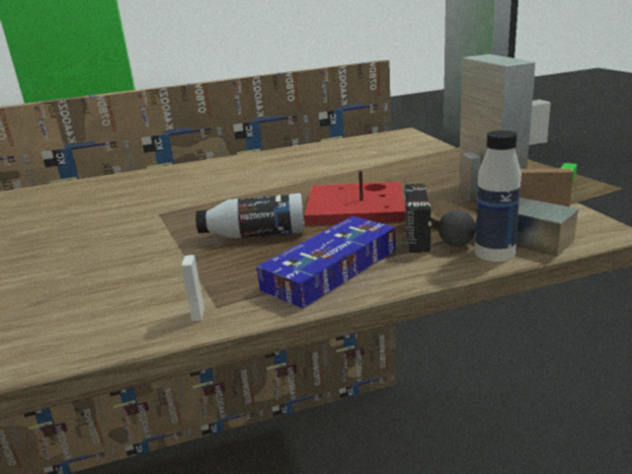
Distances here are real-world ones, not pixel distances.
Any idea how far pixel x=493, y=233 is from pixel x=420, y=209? about 8.3 centimeters
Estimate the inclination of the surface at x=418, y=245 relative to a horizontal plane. about 90 degrees
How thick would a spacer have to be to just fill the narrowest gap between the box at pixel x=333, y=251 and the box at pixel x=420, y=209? about 1.5 centimeters
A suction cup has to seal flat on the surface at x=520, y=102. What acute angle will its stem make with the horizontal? about 0 degrees
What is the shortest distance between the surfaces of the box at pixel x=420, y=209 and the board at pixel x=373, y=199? about 0.5 centimeters
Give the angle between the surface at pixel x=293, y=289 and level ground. about 90 degrees
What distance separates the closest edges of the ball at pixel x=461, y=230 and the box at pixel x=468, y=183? about 12.0 centimeters
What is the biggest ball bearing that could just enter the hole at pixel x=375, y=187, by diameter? about 3.3 centimeters
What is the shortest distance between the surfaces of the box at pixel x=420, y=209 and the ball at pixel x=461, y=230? about 1.0 centimeters
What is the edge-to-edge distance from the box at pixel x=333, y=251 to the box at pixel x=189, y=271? about 6.2 centimeters
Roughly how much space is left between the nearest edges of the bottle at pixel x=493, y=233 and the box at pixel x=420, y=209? about 4.9 centimeters
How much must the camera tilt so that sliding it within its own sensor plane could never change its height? about 66 degrees
